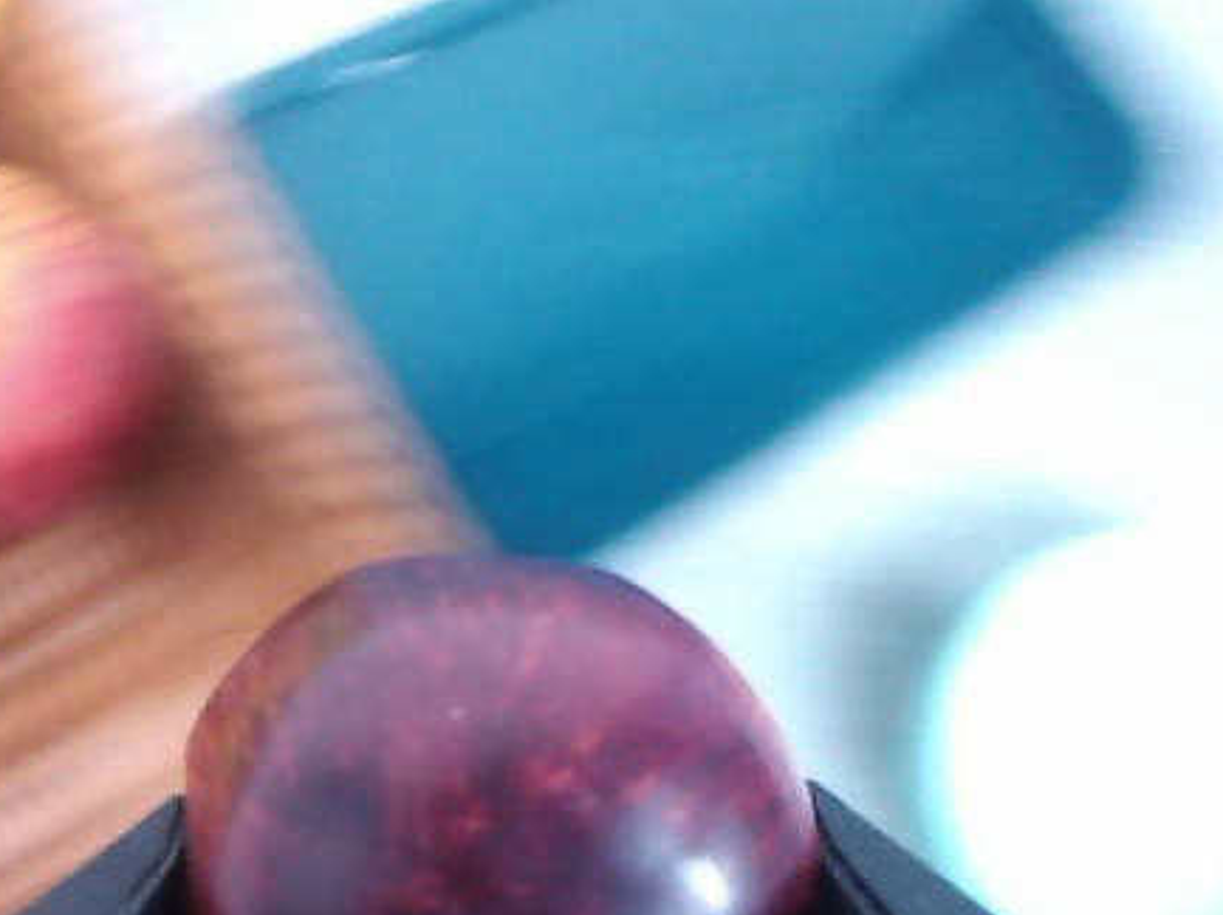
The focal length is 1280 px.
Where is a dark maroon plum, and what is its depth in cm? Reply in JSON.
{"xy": [509, 848], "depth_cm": 9.4}
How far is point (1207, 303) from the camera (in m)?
0.379
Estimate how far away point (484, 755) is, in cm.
9.8
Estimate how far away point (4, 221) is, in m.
0.243
